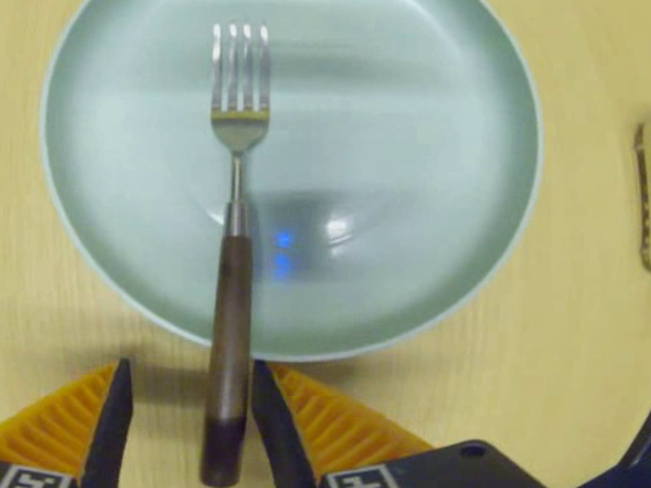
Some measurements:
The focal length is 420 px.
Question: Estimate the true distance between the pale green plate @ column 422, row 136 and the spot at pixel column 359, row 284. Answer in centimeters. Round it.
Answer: 8 cm

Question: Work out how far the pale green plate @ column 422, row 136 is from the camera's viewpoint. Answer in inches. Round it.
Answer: 7 in

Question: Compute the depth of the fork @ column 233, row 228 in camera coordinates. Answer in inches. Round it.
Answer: 6 in

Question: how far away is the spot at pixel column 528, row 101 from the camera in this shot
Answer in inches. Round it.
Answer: 7 in

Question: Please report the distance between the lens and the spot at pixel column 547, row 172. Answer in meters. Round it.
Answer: 0.20 m

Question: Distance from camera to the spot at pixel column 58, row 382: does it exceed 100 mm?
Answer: yep

